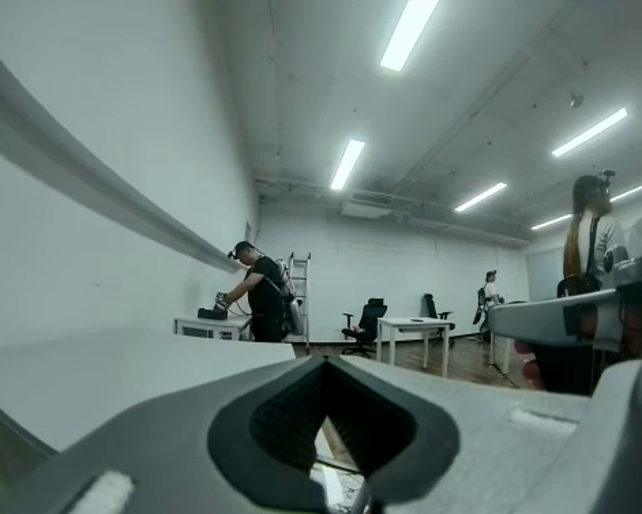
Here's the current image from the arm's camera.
Tell me the distance from the camera to the spot at <334, 296>. Answer in meters.
=> 4.04 m.
Estimate the distance that separates the spot at <338, 345> and the spot at <255, 205>. Answer in meters.
=> 3.17 m.
What is the distance between the camera and the spot at <251, 98>? Answer in meters.
=> 1.93 m.
